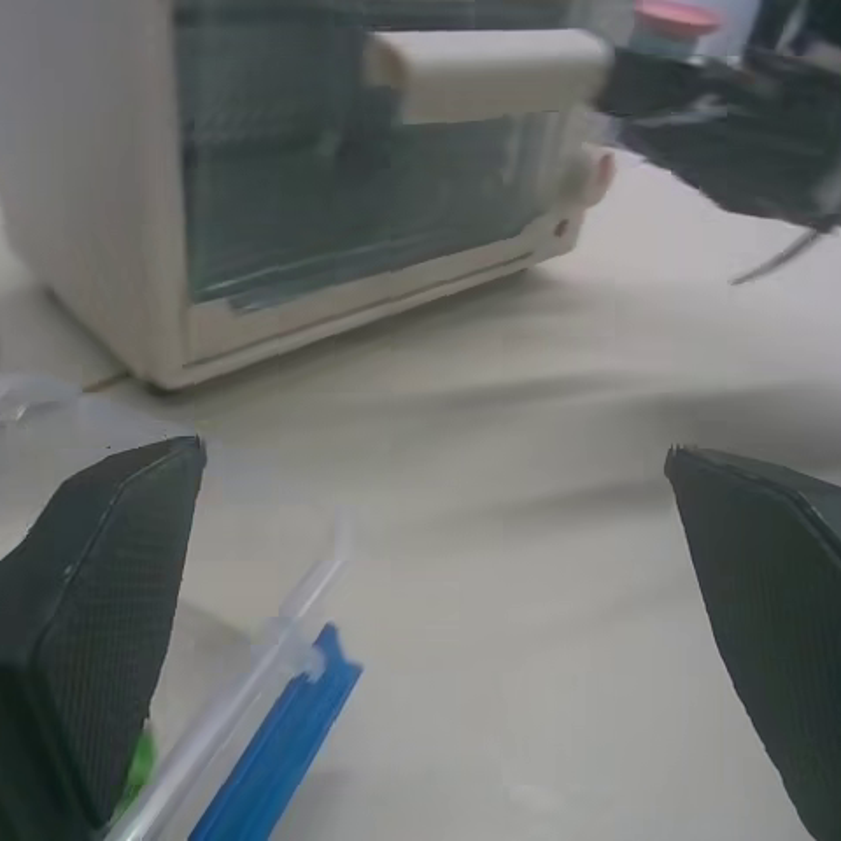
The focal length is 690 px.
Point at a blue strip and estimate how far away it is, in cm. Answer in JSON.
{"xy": [244, 813], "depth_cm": 14.7}
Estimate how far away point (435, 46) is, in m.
0.242
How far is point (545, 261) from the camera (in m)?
0.468
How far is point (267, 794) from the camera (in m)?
0.151
